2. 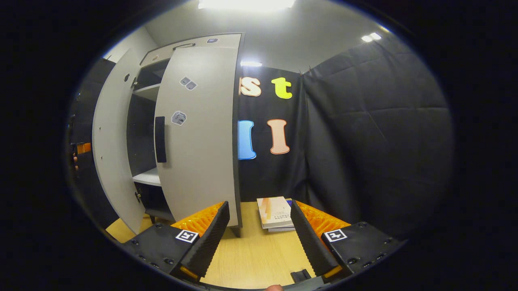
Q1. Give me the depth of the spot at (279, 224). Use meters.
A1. 0.501m

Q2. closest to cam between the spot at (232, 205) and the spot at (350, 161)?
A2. the spot at (232, 205)

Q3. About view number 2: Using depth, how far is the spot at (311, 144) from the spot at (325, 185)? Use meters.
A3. 0.387m

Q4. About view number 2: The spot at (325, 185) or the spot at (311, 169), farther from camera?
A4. the spot at (311, 169)

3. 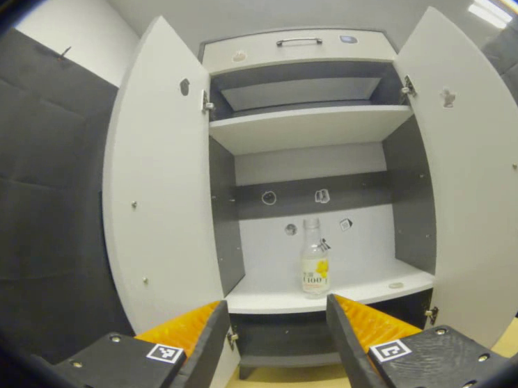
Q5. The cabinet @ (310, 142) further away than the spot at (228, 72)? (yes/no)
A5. yes

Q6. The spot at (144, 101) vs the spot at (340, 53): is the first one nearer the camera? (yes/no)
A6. yes

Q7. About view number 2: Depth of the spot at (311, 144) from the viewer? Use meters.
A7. 0.972m

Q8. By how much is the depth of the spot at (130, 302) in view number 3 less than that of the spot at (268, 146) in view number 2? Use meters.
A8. 0.753m

